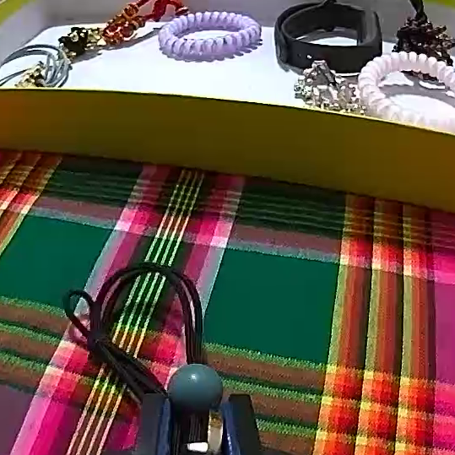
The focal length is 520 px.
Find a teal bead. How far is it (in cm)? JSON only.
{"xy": [197, 387], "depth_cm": 12.0}
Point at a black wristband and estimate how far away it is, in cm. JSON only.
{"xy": [295, 21], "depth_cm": 24.5}
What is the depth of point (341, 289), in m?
0.152
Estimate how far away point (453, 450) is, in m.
0.117
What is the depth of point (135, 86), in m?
0.235
